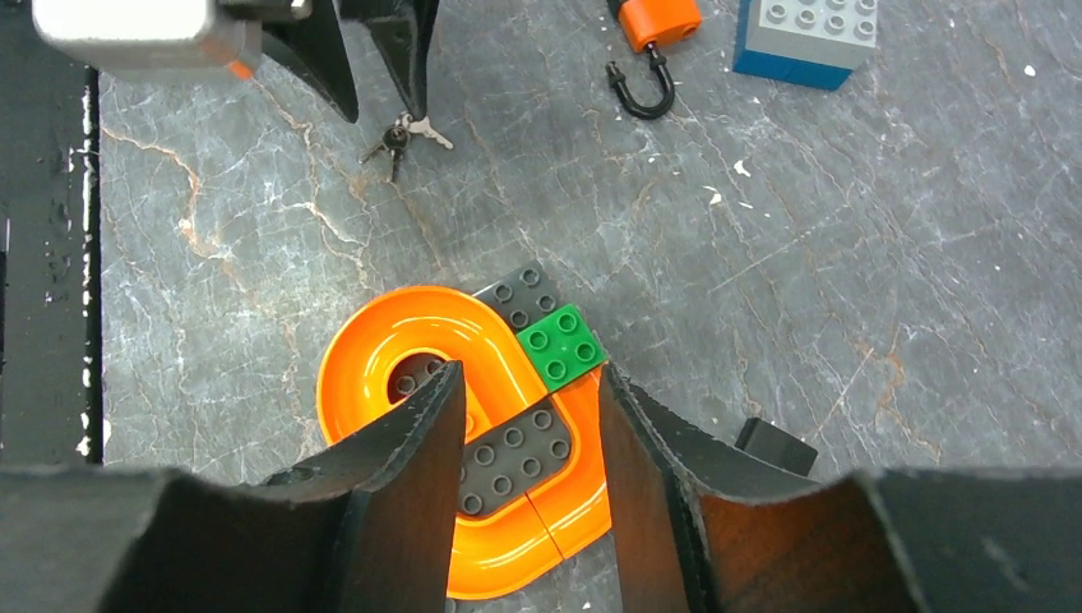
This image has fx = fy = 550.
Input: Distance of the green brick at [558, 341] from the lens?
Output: 25.7 centimetres
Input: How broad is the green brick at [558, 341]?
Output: 3.0 centimetres
